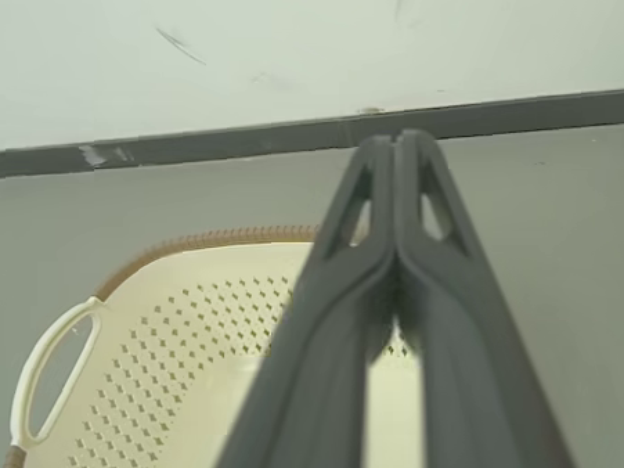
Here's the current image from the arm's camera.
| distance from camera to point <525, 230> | 64.6 cm |
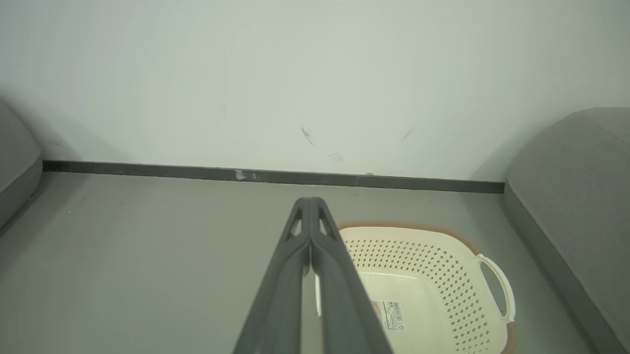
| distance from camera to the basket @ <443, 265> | 46.3 cm |
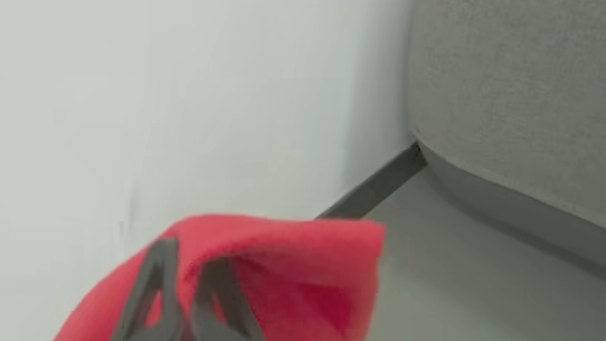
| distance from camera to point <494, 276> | 55.7 cm |
